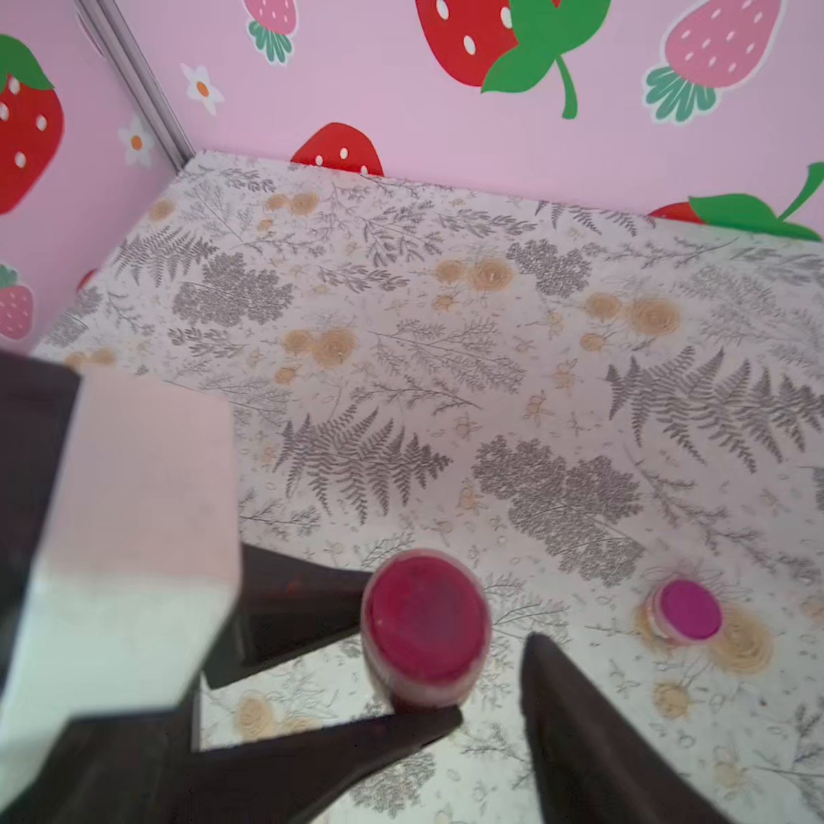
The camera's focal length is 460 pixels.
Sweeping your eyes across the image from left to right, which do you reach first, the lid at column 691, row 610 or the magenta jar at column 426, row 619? The magenta jar
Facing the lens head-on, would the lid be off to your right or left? Left
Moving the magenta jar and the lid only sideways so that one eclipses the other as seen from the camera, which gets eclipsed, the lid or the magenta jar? The lid
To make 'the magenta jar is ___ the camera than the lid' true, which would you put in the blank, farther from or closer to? Closer to
